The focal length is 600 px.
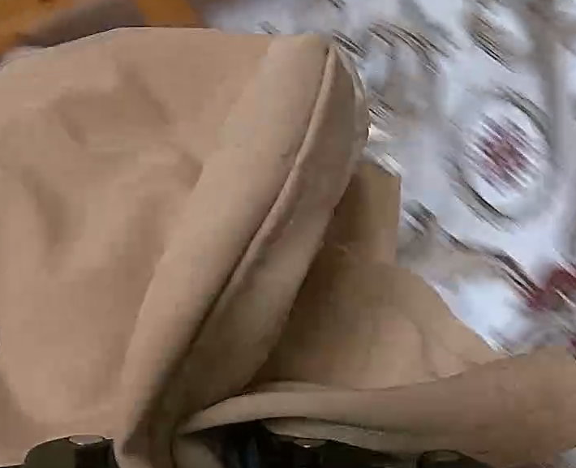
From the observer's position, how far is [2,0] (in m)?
0.574

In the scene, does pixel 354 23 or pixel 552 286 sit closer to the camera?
pixel 552 286

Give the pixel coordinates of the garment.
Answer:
[45, 213]

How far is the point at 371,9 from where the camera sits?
0.462 m

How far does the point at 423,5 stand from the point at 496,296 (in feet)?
0.776

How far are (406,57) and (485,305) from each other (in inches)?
7.37

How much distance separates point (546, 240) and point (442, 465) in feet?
0.785

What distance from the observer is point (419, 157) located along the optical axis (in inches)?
13.96

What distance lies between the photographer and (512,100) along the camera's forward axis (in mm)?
343

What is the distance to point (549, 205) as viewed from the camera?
1.002ft

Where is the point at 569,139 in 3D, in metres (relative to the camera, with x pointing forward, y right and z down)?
(0.309, 0.158, -0.053)

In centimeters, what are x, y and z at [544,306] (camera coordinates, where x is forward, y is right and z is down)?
(26.6, 12.1, 3.2)

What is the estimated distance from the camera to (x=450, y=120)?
0.358 m

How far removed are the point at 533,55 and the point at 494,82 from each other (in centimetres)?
3.1

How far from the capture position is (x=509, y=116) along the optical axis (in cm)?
34.0

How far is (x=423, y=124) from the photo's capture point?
36.3 cm
